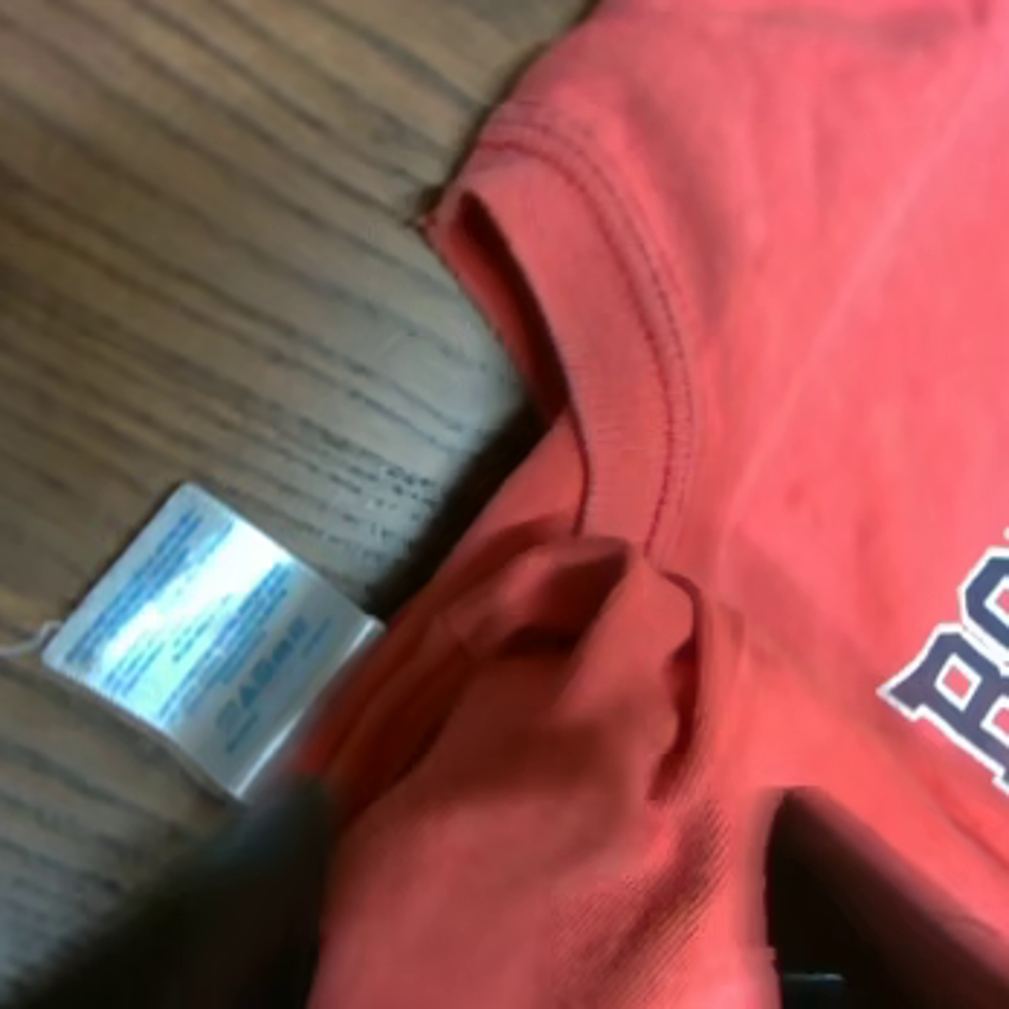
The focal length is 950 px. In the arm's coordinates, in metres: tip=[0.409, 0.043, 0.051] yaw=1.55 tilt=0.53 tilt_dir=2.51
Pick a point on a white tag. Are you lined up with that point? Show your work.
White tag: pixel (213, 633)
Where the gripper would land: (445, 704)
Offset right in the picture ≈ -0.033 m
Offset up in the picture ≈ 0.009 m
Picture right, in the arm's axes = (cos(yaw), sin(yaw)) = (cos(1.55), sin(1.55)) = (0.021, 1.000)
Picture up, in the arm's axes = (-sin(yaw), cos(yaw)) = (-1.000, 0.021)
Move = offset right * picture right + offset up * picture up = -0.033 * (0.021, 1.000) + 0.009 * (-1.000, 0.021) = (-0.010, -0.033) m
Target = tip + move = (0.409, 0.043) + (-0.010, -0.033) = (0.399, 0.010) m
Length of the move = sqrt((-0.010)^2 + (-0.033)^2) = 0.034 m
Lined up (within 0.02 m)? 0.034 >= 0.02, so no
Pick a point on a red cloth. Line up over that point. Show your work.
Red cloth: pixel (966, 256)
Where the gripper would land: (445, 704)
Offset right in the picture ≈ 0.101 m
Offset up in the picture ≈ 0.076 m
Picture right, in the arm's axes = (cos(yaw), sin(yaw)) = (cos(1.55), sin(1.55)) = (0.021, 1.000)
Picture up, in the arm's axes = (-sin(yaw), cos(yaw)) = (-1.000, 0.021)
Move = offset right * picture right + offset up * picture up = 0.101 * (0.021, 1.000) + 0.076 * (-1.000, 0.021) = (-0.074, 0.103) m
Target = tip + move = (0.409, 0.043) + (-0.074, 0.103) = (0.335, 0.146) m
Length of the move = sqrt((-0.074)^2 + 0.103^2) = 0.127 m
Lined up to begin with (within 0.02 m)? 0.127 >= 0.02, so no
